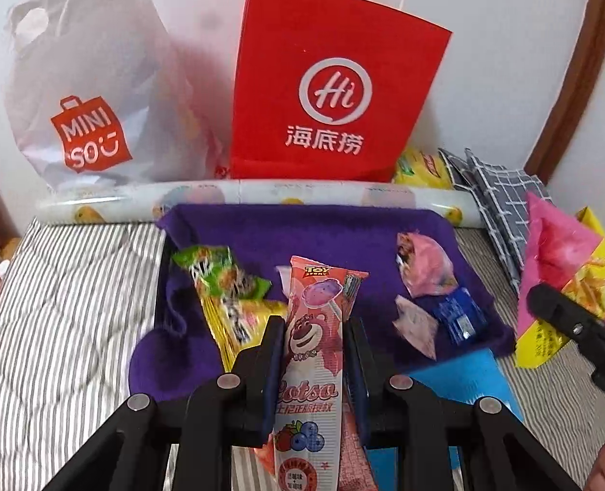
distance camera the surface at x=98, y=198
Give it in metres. ~0.280 m
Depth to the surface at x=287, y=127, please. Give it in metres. ~0.336 m
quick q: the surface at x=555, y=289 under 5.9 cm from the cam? no
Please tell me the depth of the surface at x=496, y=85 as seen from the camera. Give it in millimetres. ~429 mm
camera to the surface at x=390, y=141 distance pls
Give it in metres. ~0.360 m
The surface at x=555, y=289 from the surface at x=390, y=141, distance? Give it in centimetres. ~29.2 cm
